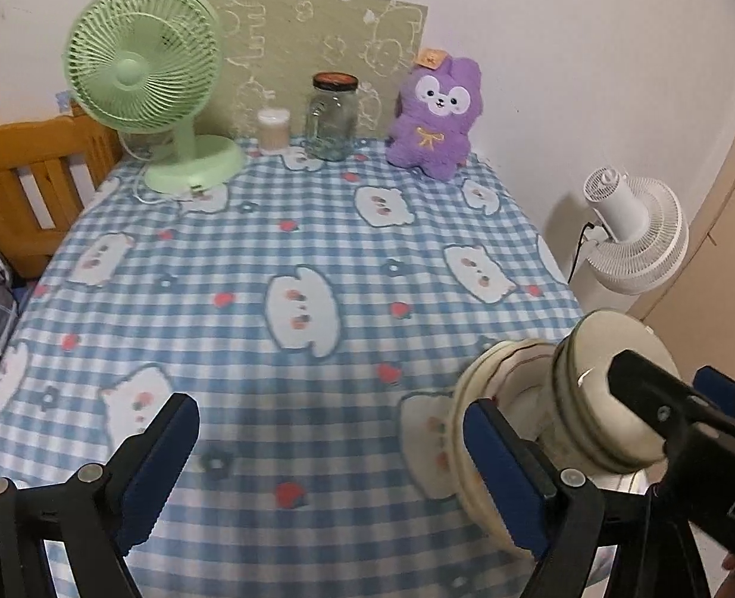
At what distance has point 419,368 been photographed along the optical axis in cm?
34.4

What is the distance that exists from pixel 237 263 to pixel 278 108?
0.325 meters

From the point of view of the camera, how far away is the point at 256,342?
33.6 centimetres

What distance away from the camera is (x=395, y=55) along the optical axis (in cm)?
53.1

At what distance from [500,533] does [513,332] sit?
23.1 cm

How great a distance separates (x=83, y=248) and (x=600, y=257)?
97.0 cm

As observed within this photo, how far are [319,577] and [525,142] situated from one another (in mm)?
813

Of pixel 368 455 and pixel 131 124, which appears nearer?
pixel 368 455

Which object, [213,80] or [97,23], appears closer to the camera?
[97,23]

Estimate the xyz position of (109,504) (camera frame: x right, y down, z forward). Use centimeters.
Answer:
(-5.6, 4.6, 5.6)

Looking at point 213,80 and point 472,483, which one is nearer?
point 472,483

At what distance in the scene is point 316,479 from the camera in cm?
26.2

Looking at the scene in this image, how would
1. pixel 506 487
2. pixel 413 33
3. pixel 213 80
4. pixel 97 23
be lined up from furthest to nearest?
pixel 413 33 → pixel 213 80 → pixel 97 23 → pixel 506 487

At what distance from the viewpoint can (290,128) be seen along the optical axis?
611mm

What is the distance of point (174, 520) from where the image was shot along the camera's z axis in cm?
21.5

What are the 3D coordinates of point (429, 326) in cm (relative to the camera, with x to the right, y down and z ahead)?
(6.6, 2.9, 38.0)

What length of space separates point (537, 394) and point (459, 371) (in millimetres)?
81

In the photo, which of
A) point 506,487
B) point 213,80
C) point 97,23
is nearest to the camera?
point 506,487

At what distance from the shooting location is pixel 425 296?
408 mm

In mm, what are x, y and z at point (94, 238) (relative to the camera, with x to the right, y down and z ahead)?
(-369, -83, 391)

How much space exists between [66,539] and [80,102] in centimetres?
52.5

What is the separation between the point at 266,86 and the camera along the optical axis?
0.541 m

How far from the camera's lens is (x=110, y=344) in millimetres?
301
